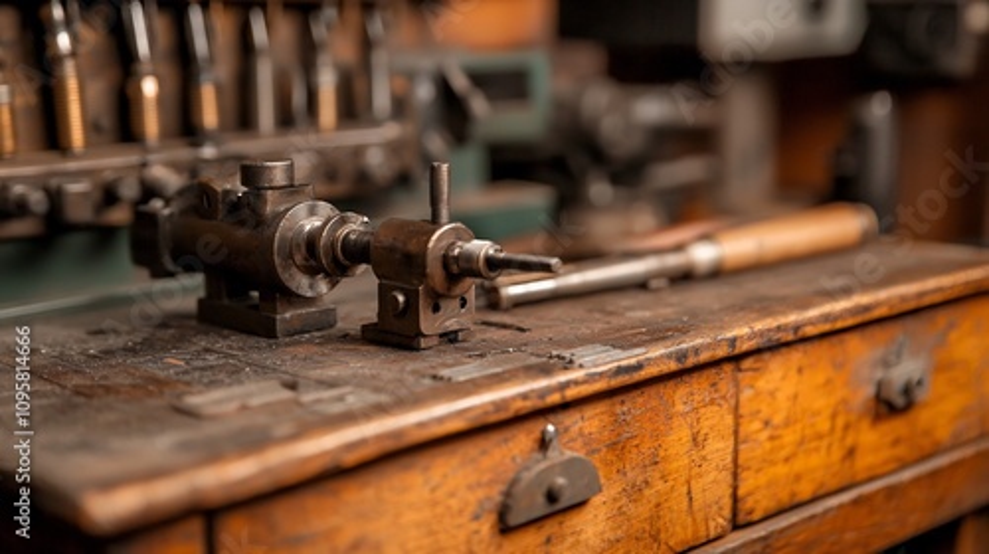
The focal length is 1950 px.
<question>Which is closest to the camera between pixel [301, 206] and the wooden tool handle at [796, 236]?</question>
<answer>pixel [301, 206]</answer>
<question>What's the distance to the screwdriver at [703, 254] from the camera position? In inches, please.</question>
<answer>54.3 inches</answer>
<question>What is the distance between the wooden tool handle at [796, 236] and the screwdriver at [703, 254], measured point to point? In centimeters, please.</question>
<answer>10.0 centimeters</answer>
